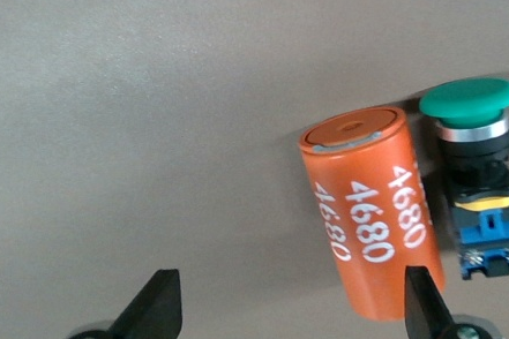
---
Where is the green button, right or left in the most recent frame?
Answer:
Right
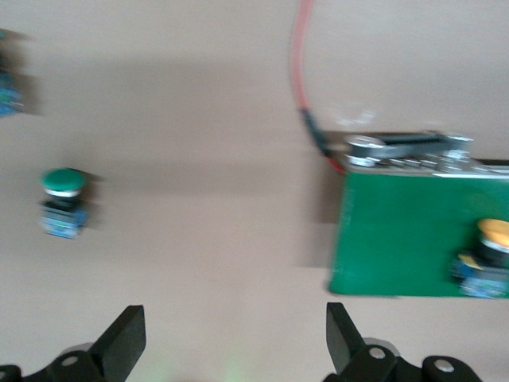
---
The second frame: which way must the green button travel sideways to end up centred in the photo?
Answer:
Right
